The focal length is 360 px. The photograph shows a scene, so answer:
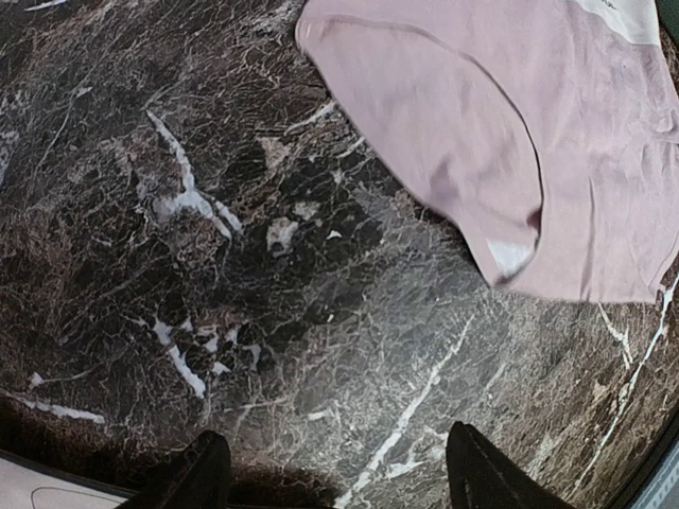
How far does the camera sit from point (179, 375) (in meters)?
0.14

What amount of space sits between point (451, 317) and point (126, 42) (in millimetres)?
207

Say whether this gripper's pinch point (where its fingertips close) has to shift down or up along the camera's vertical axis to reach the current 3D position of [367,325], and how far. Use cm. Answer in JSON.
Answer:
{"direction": "up", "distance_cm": 2.4}

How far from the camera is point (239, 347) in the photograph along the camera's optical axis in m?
0.15

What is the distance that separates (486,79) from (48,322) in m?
0.25

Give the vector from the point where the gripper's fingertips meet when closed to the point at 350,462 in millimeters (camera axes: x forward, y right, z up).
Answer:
(65, 7, -46)

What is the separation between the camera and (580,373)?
0.18 metres

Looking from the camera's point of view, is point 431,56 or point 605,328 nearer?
point 431,56

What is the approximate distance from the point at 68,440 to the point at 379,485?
0.529ft

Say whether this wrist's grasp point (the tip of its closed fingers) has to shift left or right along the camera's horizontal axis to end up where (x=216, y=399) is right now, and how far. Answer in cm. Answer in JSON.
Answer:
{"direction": "left", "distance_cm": 5.3}

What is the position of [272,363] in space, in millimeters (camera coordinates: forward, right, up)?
(151, -25, -46)

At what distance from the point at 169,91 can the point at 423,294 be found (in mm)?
148

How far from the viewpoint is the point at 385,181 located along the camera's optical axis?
0.16m

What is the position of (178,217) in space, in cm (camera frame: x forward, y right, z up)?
(14.4, -6.4, 1.6)

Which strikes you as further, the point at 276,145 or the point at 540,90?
the point at 540,90

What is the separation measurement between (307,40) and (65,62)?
0.12 m

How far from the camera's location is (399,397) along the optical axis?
161 millimetres

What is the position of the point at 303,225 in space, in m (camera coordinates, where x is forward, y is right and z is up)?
(0.153, -0.011, 0.013)

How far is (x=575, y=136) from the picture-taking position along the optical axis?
0.18 metres

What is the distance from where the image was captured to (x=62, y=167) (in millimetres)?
134

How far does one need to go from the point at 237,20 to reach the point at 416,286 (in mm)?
153

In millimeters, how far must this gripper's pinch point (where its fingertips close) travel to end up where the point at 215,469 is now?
34

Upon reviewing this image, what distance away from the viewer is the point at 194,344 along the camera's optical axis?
5.73 inches

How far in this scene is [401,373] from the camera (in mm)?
161

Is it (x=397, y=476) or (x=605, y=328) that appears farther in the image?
(x=605, y=328)
